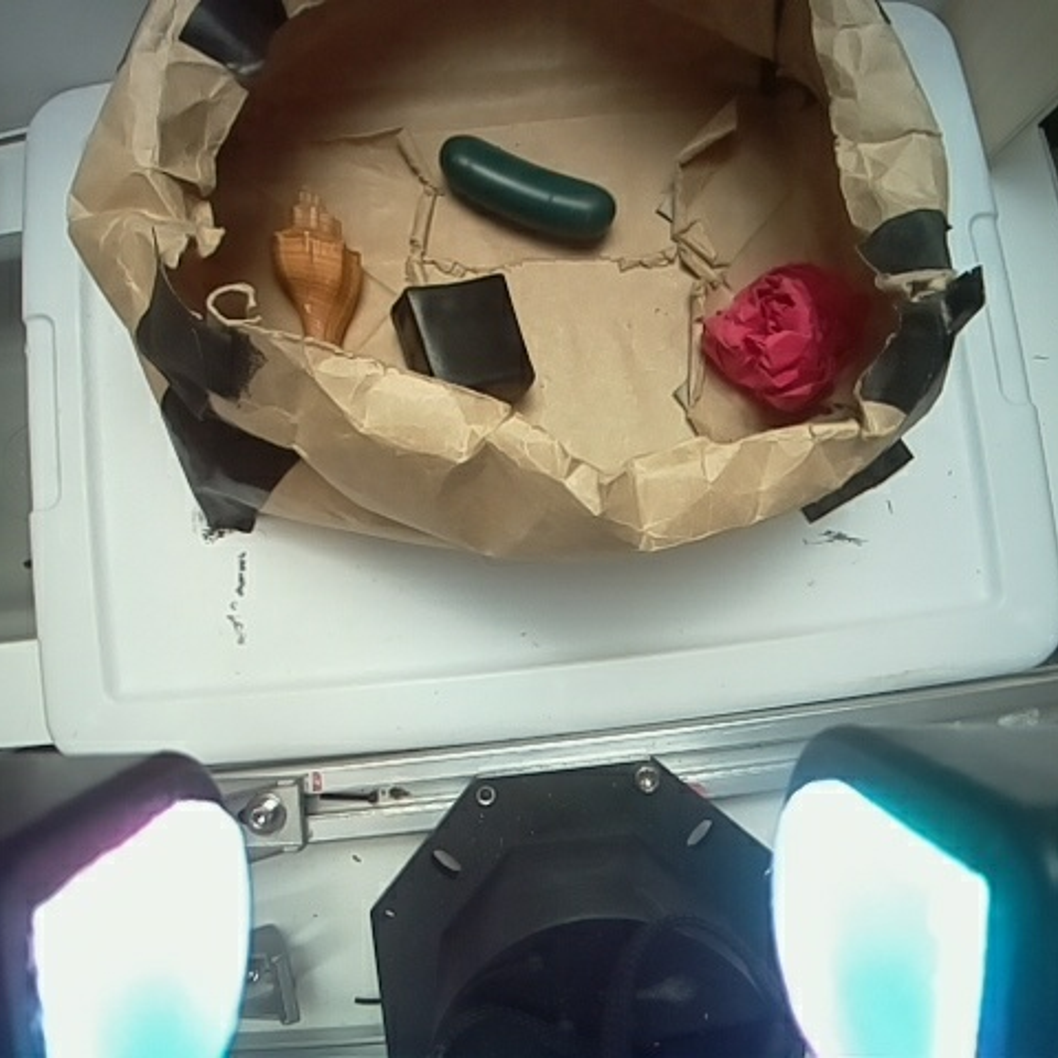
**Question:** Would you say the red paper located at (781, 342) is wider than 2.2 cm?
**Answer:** Yes.

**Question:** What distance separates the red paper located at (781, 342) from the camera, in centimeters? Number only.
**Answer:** 28.4

